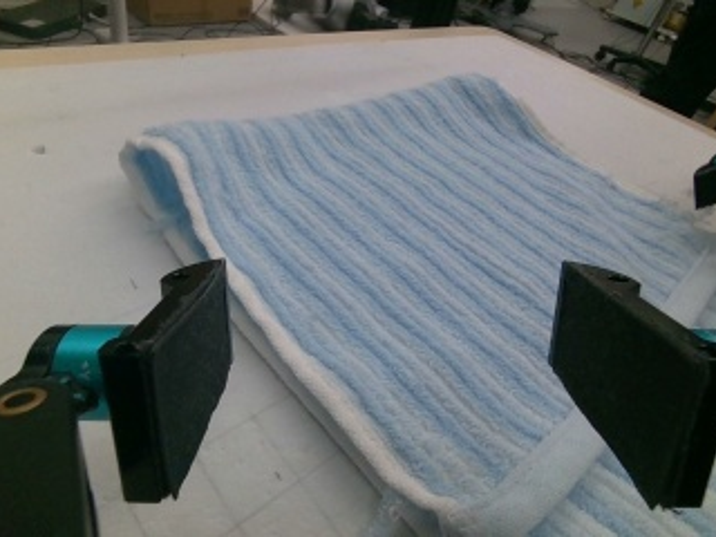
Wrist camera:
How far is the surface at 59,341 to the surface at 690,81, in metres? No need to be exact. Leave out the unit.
1.61
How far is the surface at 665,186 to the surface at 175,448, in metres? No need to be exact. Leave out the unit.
0.38
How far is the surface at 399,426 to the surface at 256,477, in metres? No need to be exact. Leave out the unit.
0.05
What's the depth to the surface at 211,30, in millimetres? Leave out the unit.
2077
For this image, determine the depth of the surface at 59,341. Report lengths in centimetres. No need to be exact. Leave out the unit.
7
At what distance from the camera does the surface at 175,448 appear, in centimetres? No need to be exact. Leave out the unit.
7
